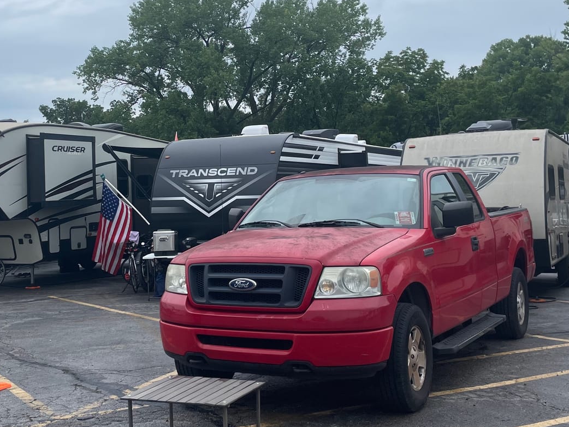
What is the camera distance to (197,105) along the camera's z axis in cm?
4547

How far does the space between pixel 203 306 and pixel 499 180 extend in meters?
7.96

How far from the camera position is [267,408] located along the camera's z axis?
673 cm

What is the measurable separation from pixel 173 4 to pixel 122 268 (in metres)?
33.7

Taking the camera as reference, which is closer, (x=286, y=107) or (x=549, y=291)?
(x=549, y=291)

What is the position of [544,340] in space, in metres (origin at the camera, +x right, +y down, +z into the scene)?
(2.83, 1.38, 9.76)

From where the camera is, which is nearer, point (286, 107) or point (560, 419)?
point (560, 419)

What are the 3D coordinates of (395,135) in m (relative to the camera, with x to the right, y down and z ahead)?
(5.41, -3.87, 42.50)

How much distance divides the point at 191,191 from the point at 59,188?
10.3 feet

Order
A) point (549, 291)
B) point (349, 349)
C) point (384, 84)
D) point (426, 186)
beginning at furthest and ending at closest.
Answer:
1. point (384, 84)
2. point (549, 291)
3. point (426, 186)
4. point (349, 349)

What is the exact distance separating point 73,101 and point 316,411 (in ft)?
179

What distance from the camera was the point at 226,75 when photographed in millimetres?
44302

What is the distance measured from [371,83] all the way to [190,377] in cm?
4130

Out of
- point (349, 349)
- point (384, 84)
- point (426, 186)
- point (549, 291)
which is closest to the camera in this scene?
point (349, 349)

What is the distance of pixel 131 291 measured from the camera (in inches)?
612

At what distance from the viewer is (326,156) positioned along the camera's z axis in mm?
15688

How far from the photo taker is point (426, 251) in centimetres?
688

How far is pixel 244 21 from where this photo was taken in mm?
49112

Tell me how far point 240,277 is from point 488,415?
2.11 meters

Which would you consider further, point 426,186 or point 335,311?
point 426,186

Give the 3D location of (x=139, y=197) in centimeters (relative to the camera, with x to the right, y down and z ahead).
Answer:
(-310, -34, 1804)

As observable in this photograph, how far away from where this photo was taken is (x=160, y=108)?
44.6 meters

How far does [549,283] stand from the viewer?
15.8 metres
